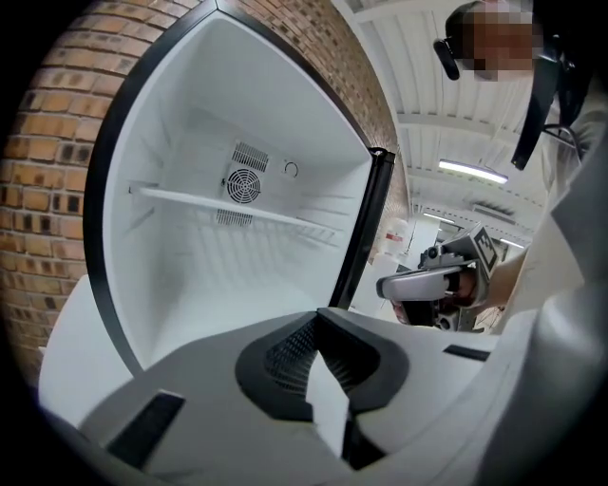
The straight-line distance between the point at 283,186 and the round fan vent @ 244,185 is 11.2 centimetres.
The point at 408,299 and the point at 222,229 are 36.6 centimetres apart.
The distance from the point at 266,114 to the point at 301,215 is 26.3 centimetres.
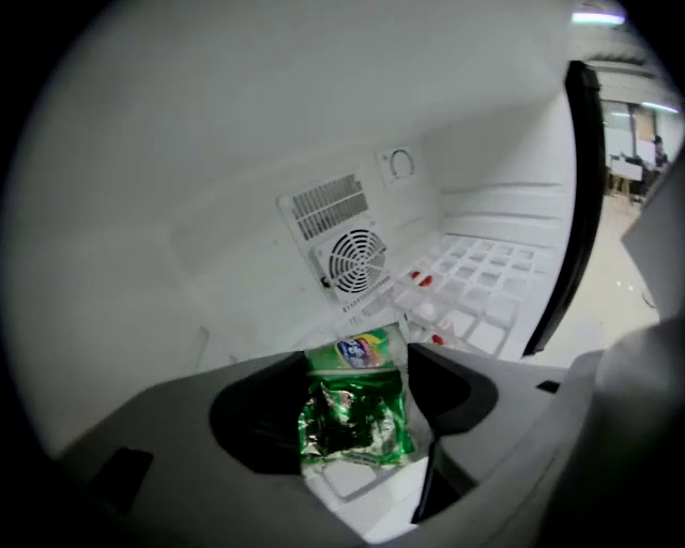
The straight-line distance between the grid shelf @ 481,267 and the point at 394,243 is 15.7 centimetres.
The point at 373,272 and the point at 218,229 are 17.1 centimetres apart.
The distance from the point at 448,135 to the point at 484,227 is 13.7 centimetres.
